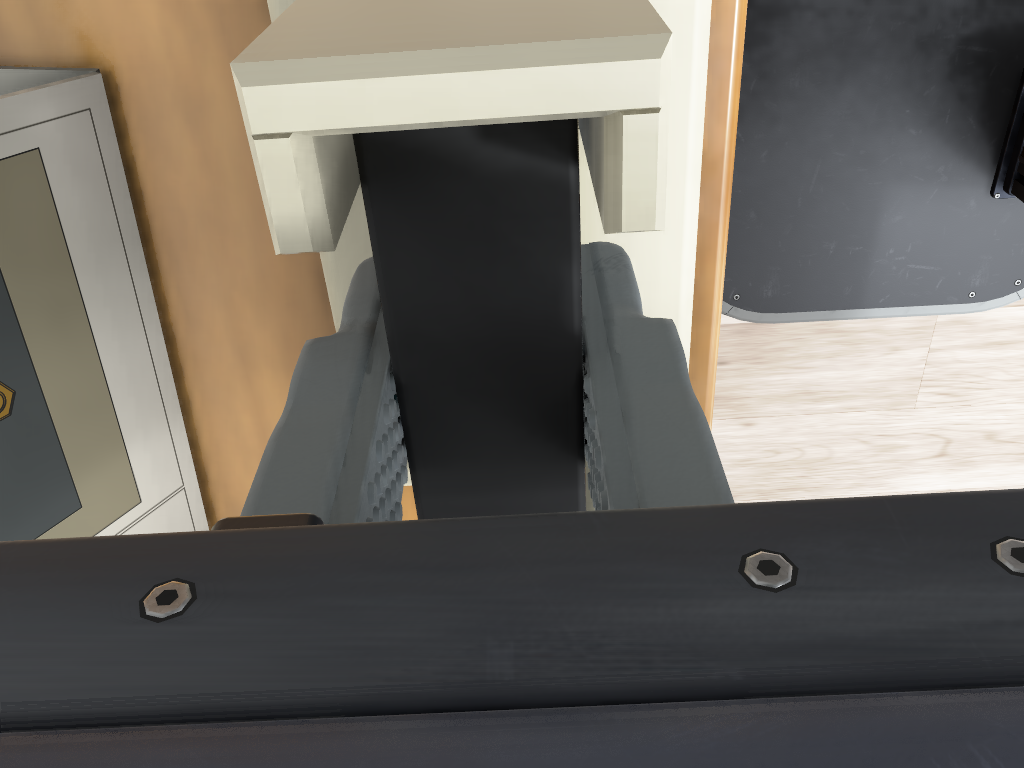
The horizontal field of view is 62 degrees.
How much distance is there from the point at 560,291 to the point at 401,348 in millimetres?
24

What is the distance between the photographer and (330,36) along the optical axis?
3.49 inches

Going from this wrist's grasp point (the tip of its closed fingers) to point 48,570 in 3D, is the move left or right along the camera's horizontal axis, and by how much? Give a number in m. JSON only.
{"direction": "left", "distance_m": 0.038}

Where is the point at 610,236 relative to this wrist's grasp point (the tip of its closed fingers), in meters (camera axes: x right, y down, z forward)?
(0.034, -0.029, 0.101)

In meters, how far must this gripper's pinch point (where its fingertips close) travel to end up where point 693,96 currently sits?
0.115

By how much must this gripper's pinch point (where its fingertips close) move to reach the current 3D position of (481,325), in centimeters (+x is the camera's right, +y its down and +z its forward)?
(-0.1, 0.9, -4.3)

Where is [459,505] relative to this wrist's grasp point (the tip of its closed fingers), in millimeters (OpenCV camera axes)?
(-5, 37, -24)

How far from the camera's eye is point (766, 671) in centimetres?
6.3

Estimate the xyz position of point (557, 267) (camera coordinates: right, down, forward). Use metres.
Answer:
(0.006, -0.016, 0.115)

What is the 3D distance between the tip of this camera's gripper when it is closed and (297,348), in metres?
0.176

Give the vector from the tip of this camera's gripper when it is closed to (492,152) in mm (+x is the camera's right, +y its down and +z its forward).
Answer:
(1, -12, -57)

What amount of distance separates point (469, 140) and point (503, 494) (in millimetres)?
58

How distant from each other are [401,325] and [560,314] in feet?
0.073

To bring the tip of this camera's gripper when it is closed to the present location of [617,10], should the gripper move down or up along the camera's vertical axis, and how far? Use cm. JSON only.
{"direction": "up", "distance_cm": 2.3}

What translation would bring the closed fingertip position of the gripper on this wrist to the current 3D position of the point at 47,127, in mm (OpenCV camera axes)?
(-132, -58, 86)

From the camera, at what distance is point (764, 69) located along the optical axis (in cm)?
84.0

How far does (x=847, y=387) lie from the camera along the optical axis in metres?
1.360

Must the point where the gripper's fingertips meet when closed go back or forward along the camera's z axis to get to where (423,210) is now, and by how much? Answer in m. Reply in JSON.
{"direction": "back", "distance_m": 0.053}

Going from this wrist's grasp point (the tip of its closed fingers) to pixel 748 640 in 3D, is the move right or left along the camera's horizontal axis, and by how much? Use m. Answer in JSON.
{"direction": "right", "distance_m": 0.021}

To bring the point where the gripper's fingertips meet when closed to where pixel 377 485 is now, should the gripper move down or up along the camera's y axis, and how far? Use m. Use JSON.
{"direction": "down", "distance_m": 0.030}
